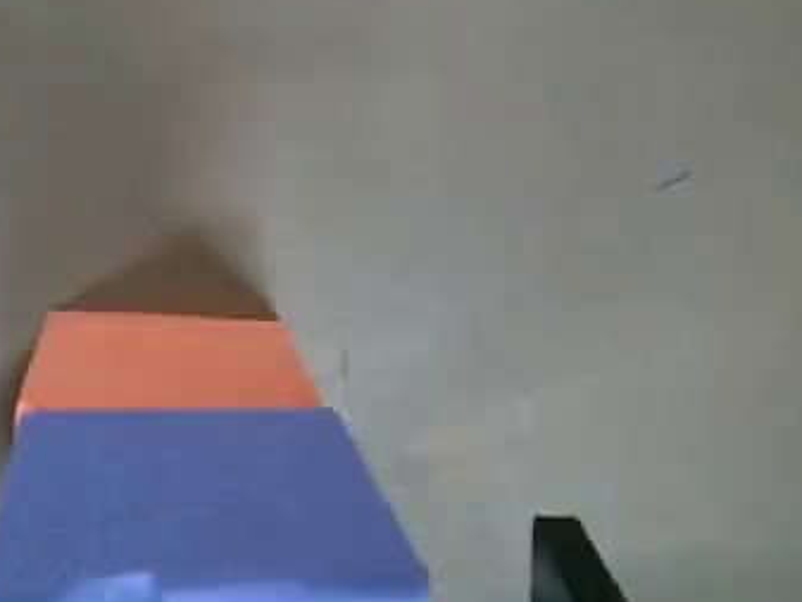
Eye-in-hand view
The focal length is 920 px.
Say whether the purple block @ (198, 529) is less than 8.9 cm from the pincer tips. (yes/no) -> Yes
